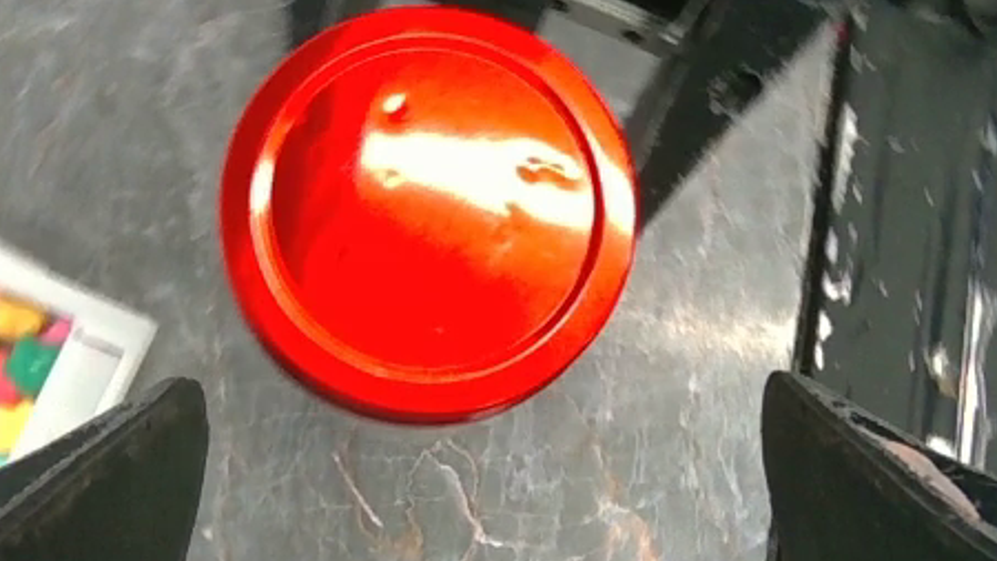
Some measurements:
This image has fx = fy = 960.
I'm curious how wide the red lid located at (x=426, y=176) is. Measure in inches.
Approximately 2.4 inches.

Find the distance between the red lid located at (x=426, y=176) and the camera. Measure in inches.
Approximately 5.5 inches.

